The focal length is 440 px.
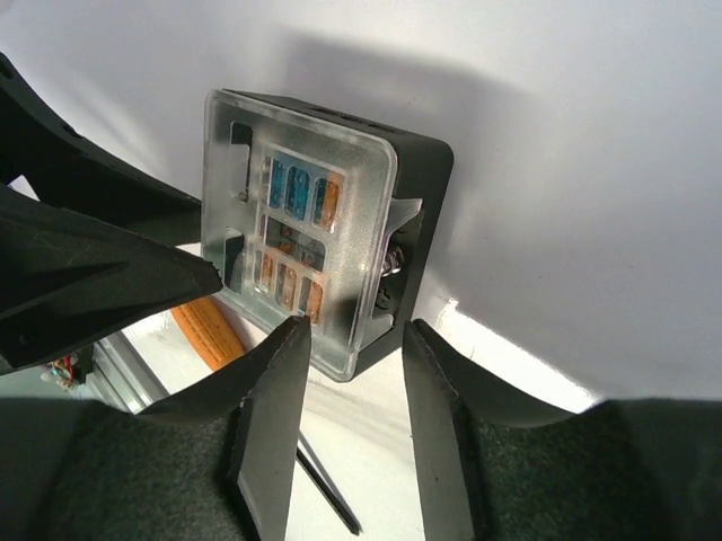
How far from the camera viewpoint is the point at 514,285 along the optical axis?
14.5 cm

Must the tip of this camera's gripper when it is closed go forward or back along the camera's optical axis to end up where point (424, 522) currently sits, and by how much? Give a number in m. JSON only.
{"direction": "back", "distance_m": 0.046}

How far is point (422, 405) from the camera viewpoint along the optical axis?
10.4 cm

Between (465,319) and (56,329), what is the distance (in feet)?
0.517

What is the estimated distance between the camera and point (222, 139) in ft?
0.548

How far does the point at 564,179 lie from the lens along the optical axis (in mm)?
129

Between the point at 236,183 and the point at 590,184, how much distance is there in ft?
0.400

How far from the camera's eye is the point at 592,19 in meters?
0.116

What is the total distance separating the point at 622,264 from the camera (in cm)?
12.4

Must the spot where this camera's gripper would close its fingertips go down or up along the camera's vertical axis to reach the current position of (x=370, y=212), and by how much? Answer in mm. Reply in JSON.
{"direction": "up", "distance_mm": 36}

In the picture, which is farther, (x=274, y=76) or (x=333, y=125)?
(x=274, y=76)

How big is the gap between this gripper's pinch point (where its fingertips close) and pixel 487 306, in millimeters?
49

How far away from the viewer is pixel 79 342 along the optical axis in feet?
0.570

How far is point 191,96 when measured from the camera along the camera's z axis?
23.1cm

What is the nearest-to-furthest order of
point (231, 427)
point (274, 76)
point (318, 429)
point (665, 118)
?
point (231, 427) → point (665, 118) → point (274, 76) → point (318, 429)

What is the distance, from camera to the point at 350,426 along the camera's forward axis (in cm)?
21.1

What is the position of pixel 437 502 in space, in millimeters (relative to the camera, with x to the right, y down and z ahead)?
(14, 45, 86)

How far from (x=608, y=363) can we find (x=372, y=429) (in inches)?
4.26

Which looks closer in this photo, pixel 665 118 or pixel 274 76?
pixel 665 118

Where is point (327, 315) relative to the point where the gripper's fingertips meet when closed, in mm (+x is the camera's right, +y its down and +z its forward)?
(-7, -4, 4)

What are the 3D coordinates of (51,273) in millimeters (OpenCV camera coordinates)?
(-114, 0, 159)

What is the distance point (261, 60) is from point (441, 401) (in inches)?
6.81

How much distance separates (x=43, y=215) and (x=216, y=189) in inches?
2.34

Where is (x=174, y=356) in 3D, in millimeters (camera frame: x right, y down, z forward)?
(-136, 60, 315)

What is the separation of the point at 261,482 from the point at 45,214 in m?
0.133

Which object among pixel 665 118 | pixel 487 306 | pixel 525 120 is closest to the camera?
pixel 665 118

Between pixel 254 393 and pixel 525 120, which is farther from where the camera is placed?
pixel 525 120
